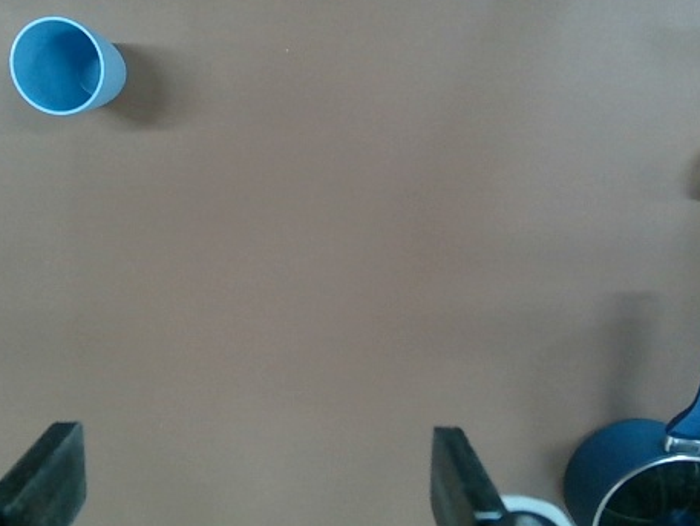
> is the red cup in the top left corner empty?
it looks empty, but it's light blue, not red
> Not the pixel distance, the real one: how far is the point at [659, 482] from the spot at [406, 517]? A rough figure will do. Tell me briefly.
About 27 centimetres.
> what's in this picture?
a plain brownish-grey surface with a light blue cup at the top left, a dark blue rounded container with a handle and a bit of something white at the bottom right, and two dark gripper fingers at the bottom edge.
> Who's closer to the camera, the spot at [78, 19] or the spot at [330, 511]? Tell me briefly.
Closer: the spot at [78, 19]
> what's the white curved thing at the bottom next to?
the dark blue container and the right gripper finger
